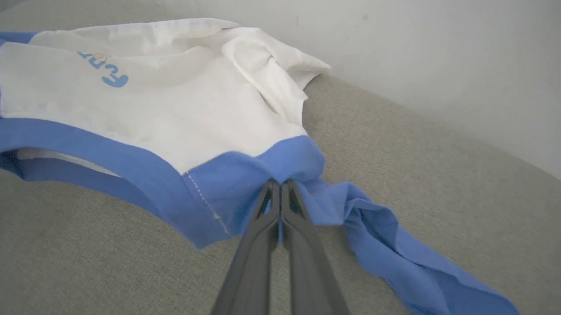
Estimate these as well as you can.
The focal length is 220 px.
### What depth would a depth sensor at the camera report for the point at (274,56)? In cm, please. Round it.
About 30 cm

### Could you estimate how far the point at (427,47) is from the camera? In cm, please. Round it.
About 37 cm

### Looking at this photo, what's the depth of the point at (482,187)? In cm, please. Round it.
About 26 cm

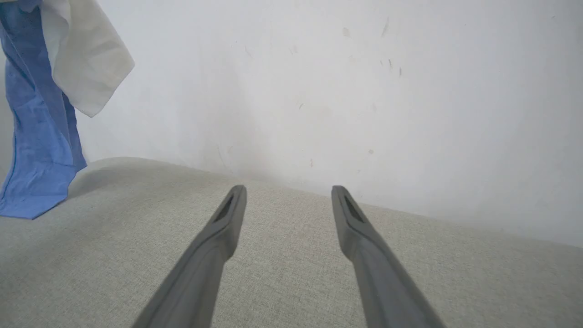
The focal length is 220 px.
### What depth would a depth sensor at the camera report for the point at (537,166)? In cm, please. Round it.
About 36 cm

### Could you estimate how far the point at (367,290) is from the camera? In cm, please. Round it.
About 7 cm

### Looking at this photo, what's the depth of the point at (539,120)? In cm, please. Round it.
About 33 cm

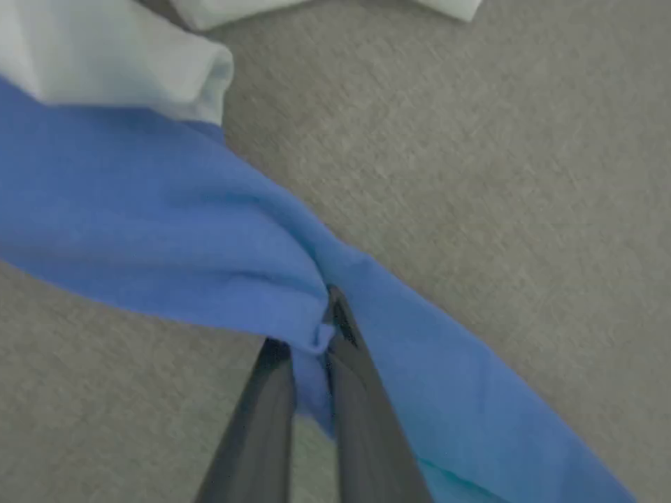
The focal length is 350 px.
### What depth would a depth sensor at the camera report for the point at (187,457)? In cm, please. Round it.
About 12 cm

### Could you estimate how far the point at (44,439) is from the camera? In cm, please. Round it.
About 10 cm

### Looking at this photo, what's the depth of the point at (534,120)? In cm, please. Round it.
About 15 cm

